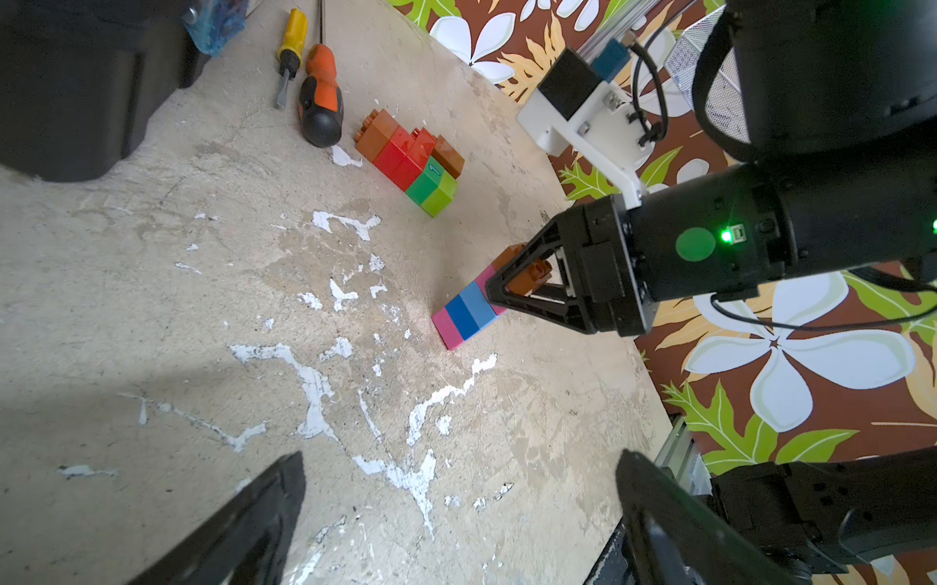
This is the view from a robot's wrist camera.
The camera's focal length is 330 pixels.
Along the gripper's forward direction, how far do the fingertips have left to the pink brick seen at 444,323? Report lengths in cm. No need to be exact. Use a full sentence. To be level with the pink brick seen at 444,323, the gripper must still advance 17 cm.
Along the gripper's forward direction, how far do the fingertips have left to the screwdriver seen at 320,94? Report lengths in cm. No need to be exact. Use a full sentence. To be level with the screwdriver seen at 320,94, the gripper must still advance 23 cm.
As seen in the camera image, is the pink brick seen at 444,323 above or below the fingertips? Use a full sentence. The pink brick seen at 444,323 appears above the fingertips in the camera image.
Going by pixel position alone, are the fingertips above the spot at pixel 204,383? No.
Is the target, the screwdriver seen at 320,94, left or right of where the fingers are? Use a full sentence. Compared with the jaws, the screwdriver seen at 320,94 is off to the left.
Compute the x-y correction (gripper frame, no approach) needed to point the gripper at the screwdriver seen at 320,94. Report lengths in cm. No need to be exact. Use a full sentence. Aligning the claw with the screwdriver seen at 320,94 in gripper coordinates takes 11 cm left and 10 cm up.
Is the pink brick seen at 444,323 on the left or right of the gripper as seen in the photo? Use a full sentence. With the gripper as reference, the pink brick seen at 444,323 sits to the left.
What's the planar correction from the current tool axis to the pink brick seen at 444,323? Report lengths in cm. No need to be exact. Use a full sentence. To center the pink brick seen at 444,323 on the tool axis, the gripper moves 2 cm left and 6 cm down.
